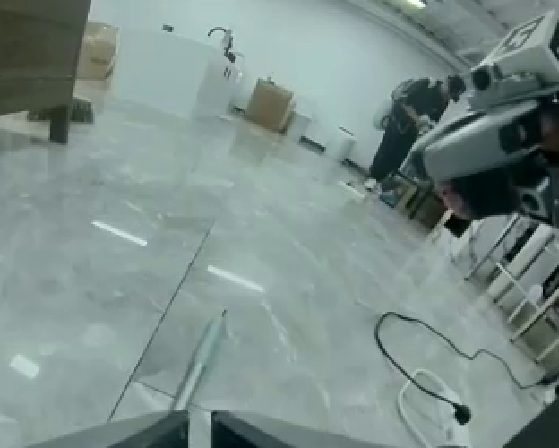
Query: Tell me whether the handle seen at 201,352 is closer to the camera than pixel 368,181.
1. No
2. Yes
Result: 2. Yes
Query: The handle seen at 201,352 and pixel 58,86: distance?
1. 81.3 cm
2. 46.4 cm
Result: 1. 81.3 cm
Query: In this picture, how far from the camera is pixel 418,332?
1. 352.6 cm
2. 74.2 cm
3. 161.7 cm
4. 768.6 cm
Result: 2. 74.2 cm
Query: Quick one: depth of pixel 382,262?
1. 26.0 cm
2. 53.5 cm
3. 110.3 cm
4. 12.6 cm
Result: 3. 110.3 cm
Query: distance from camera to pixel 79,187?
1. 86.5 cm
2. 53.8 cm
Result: 2. 53.8 cm
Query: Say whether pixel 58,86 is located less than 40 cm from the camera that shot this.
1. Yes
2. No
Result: 2. No
